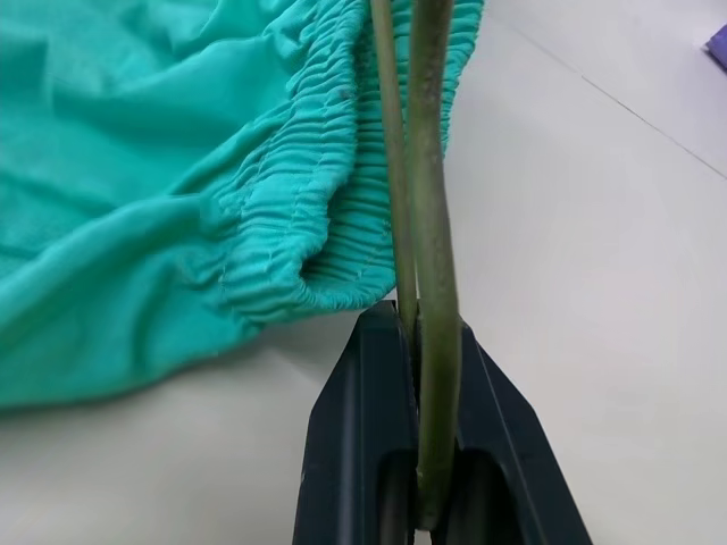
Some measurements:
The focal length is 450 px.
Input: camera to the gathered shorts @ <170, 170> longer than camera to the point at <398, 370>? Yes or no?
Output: Yes
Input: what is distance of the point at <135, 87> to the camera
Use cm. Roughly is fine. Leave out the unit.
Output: 11
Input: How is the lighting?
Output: soft and fairly even
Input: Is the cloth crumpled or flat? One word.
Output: crumpled
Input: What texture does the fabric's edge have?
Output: gathered, ribbed ruffles
